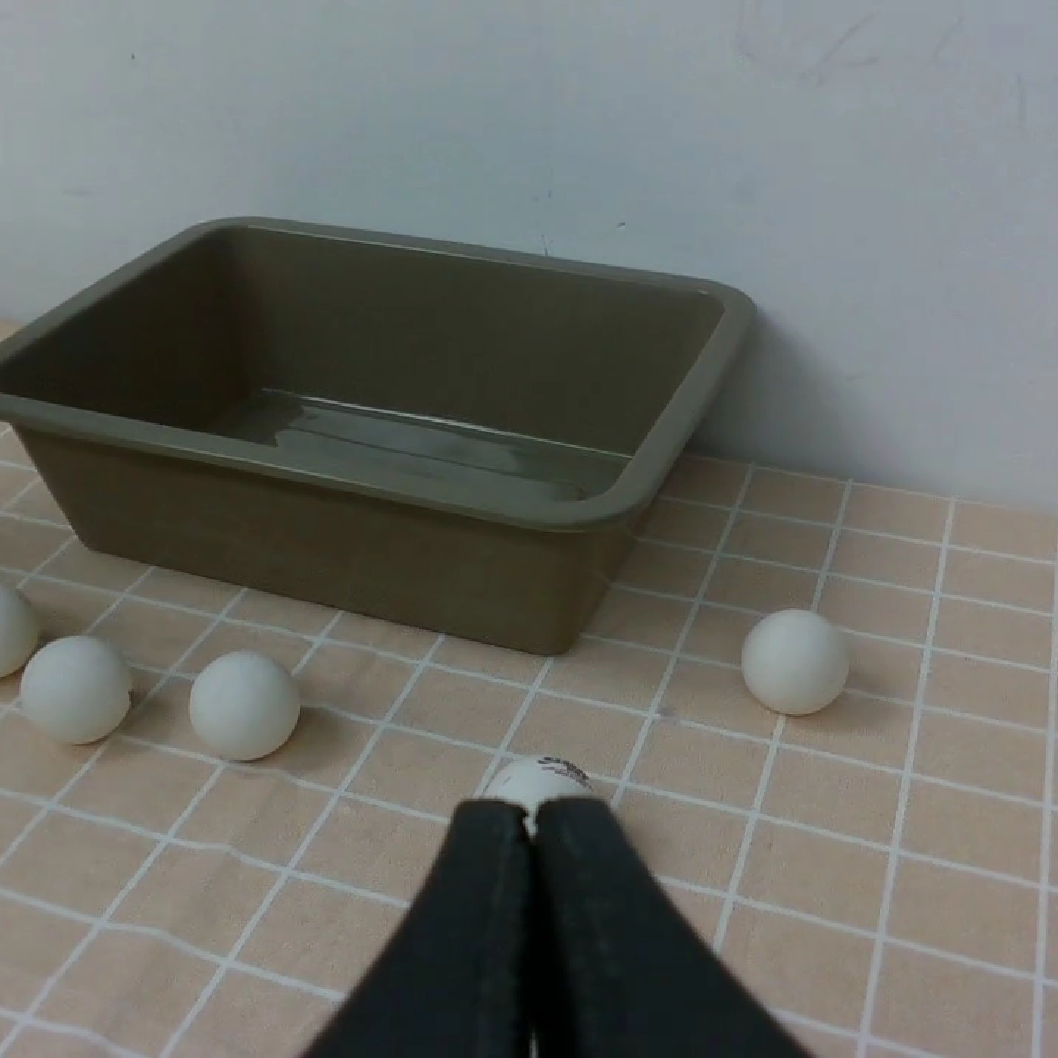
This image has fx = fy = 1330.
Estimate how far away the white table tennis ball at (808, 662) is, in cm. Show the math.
Actual size ≈ 4.0 cm
Opposite edges: (741, 662), (850, 662)
Size in pixels = 850 - 741 = 109 px
Distance = focal length · actual size / size in pixels = 1330 · 4.0 / 109 = 48.8 cm
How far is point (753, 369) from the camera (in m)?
0.66
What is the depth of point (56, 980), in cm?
42.0
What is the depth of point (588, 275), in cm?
64.5
